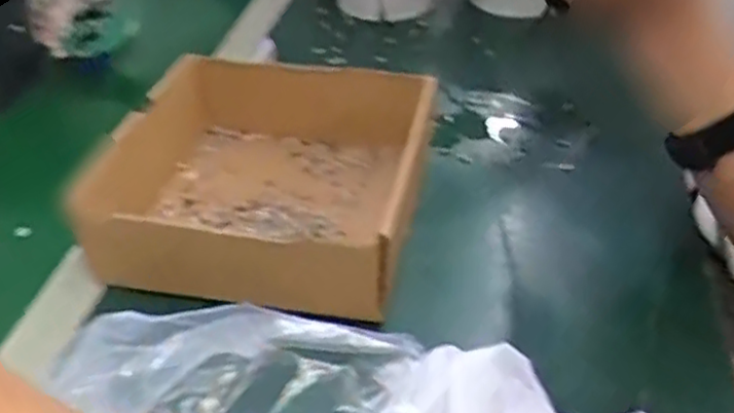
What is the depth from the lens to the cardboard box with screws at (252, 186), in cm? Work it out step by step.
Opposite edges: (76, 177), (410, 224)
Actual size across the view ≈ 24.1 cm
Apparent size = sqrt((410 - 76)^2 + (224 - 177)^2) = 337 px
Focal length ≈ 730 px
Depth = focal length * actual size / apparent size = 730 * 24.1 / 337 = 52.2 cm
